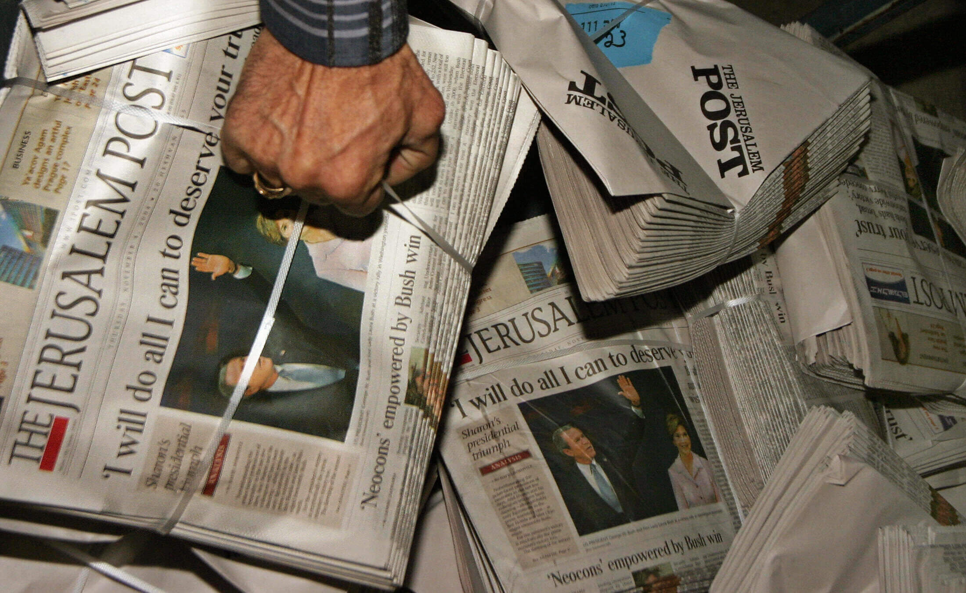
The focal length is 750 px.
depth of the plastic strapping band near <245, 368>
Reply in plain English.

It's 50.1 centimetres away.

